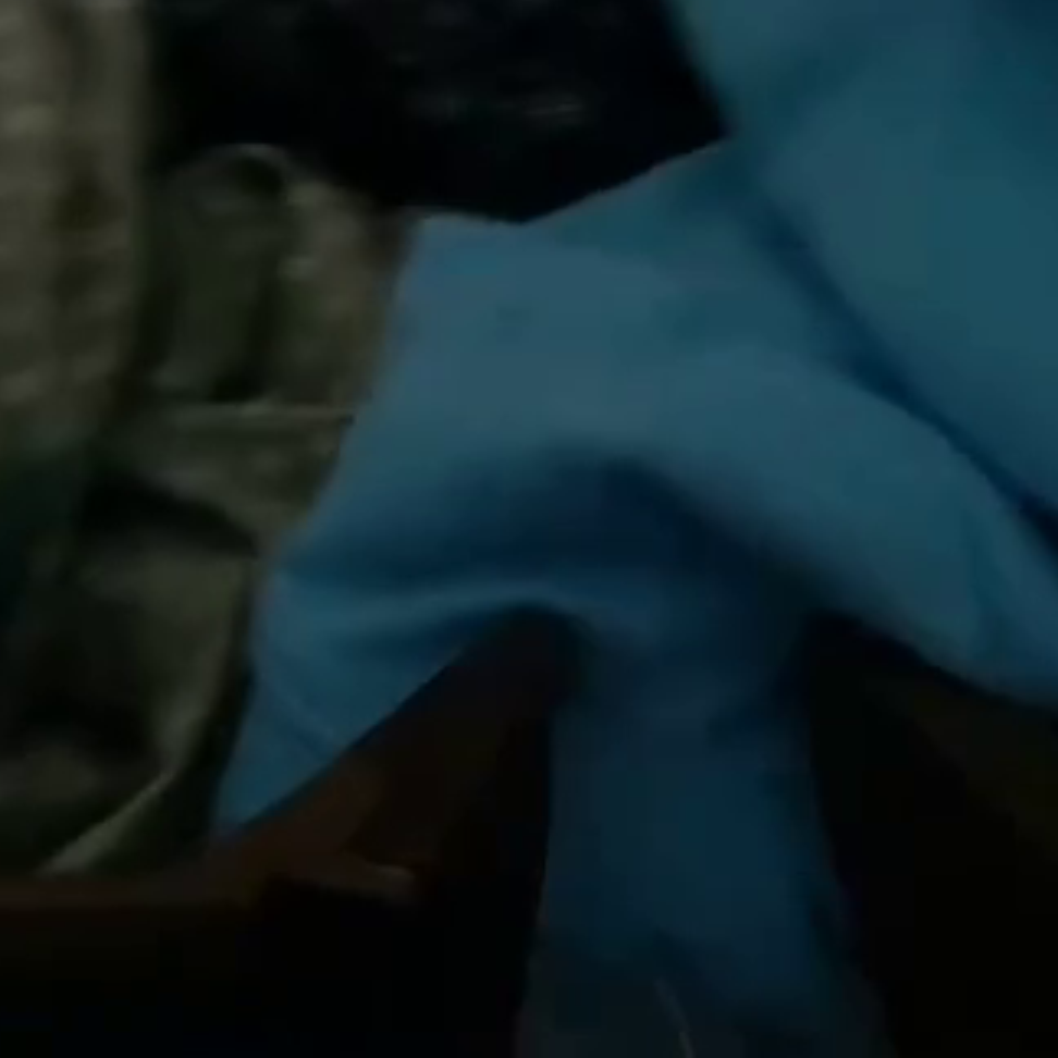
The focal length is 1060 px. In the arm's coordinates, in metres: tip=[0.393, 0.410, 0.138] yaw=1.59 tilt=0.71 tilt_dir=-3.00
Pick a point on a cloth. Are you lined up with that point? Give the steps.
Cloth: pixel (667, 703)
Spot straight below the gripper: (707, 665)
Gap right in the image ≈ -0.003 m
Gap up in the image ≈ -0.005 m
Image right, in the arm's axes = (cos(yaw), sin(yaw)) = (cos(1.59), sin(1.59)) = (-0.019, 1.000)
Image up, in the arm's axes = (-sin(yaw), cos(yaw)) = (-1.000, -0.019)
Move = gap right · image right + gap up · image up = -0.003 · (-0.019, 1.000) + (-0.005) · (-1.000, -0.019) = (0.005, -0.003) m
Goal = tip + move = (0.393, 0.410) + (0.005, -0.003) = (0.398, 0.407) m
Length of the move = √(0.005² + (-0.003)²) = 0.006 m
Lined up (within 0.02 m)? 0.006 < 0.02, so yes
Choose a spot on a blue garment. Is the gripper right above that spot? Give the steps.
Blue garment: pixel (961, 311)
Spot straight below the gripper: (707, 665)
Gap right in the image ≈ 0.025 m
Gap up in the image ≈ 0.027 m
Image right, in the arm's axes = (cos(yaw), sin(yaw)) = (cos(1.59), sin(1.59)) = (-0.019, 1.000)
Image up, in the arm's axes = (-sin(yaw), cos(yaw)) = (-1.000, -0.019)
Move = gap right · image right + gap up · image up = 0.025 · (-0.019, 1.000) + 0.027 · (-1.000, -0.019) = (-0.027, 0.024) m
Goal = tip + move = (0.393, 0.410) + (-0.027, 0.024) = (0.366, 0.434) m
Length of the move = √((-0.027)² + 0.024²) = 0.036 m
Lined up (within 0.02 m)? 0.036 ≥ 0.02, so no
